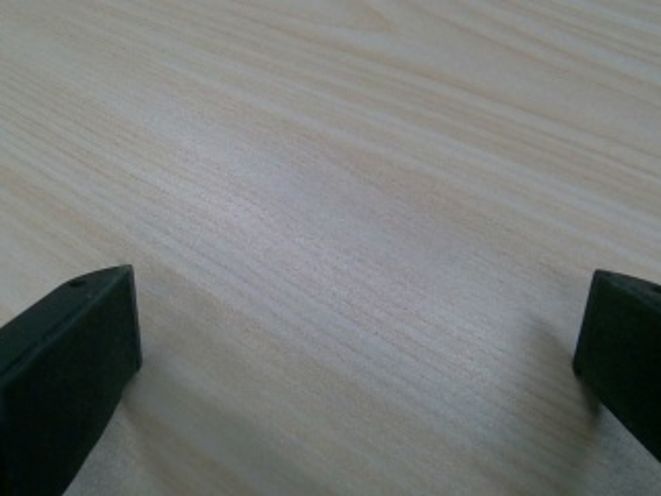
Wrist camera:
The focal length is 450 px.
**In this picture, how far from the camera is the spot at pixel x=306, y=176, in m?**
0.122 m

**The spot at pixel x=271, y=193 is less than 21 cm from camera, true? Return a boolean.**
true

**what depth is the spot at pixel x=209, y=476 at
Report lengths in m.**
0.090 m

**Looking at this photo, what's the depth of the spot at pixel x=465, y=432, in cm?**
9.6 cm

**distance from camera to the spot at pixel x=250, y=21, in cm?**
14.8 cm

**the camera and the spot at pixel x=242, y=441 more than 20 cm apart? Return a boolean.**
false

